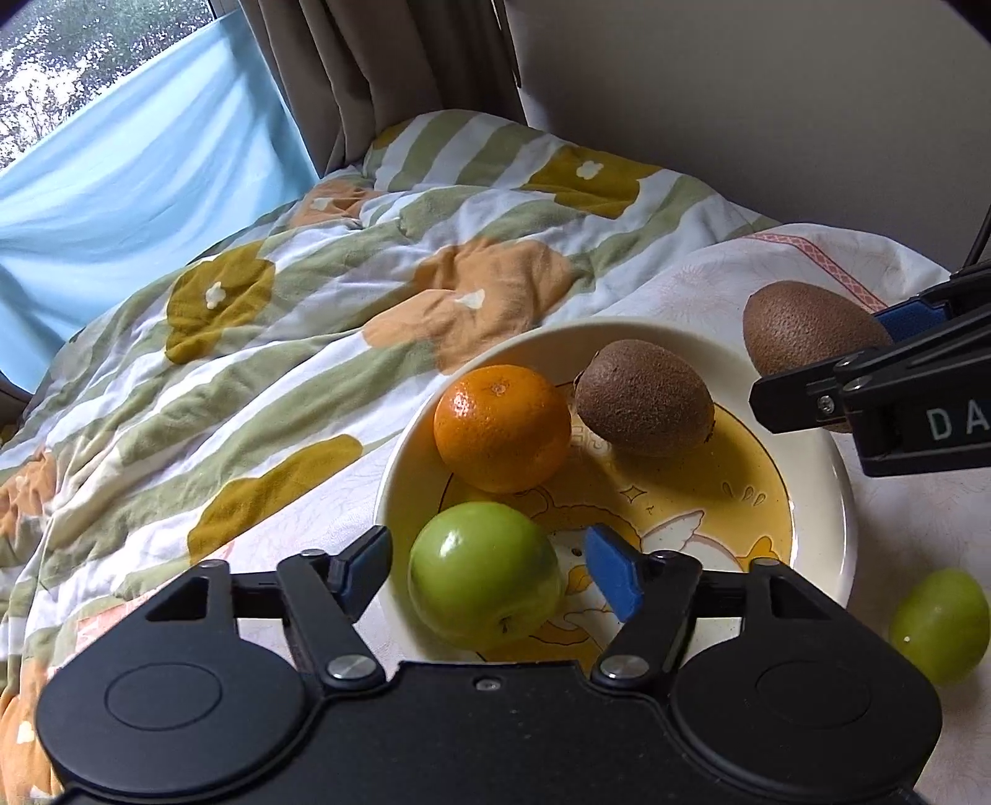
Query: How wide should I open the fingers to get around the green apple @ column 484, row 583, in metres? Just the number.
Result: 0.054
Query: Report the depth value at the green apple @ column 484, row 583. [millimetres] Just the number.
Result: 144
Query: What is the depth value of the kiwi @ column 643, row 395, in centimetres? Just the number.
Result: 18.4
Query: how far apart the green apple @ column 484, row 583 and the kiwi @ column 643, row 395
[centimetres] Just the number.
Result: 10.0
